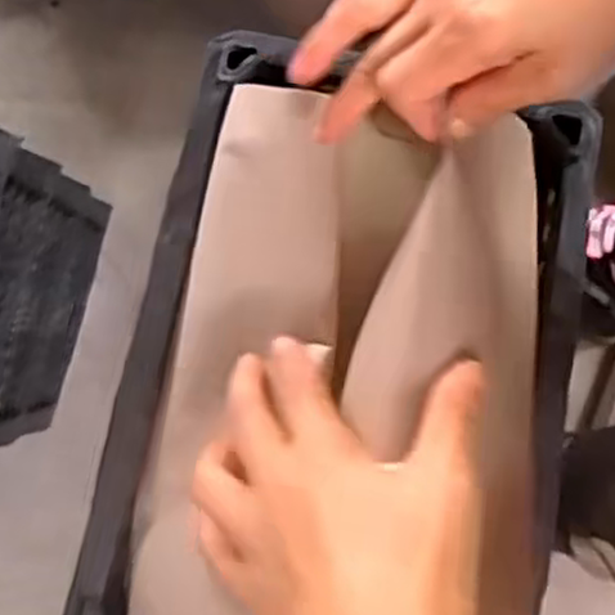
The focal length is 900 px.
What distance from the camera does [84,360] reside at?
48.51 inches

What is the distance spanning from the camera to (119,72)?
4.082 ft

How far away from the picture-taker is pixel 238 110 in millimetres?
435

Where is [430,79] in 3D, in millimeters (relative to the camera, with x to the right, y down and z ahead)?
(46, -86, 330)

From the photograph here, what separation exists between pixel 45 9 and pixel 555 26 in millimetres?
1064

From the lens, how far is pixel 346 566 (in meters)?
0.319

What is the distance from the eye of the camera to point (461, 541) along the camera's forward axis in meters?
0.322

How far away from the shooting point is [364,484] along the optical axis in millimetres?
338

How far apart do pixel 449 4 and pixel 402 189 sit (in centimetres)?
15.9

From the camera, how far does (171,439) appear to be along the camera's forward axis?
43.8cm

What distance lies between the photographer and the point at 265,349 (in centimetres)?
42.5

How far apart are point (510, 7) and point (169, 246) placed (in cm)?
20.4

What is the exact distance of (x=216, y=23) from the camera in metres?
1.302

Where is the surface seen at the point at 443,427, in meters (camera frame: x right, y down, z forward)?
(0.050, 0.042, 0.345)

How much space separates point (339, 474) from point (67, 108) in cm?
100.6

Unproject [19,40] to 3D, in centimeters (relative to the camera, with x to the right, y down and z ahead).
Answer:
(-40.7, -37.7, 122.3)
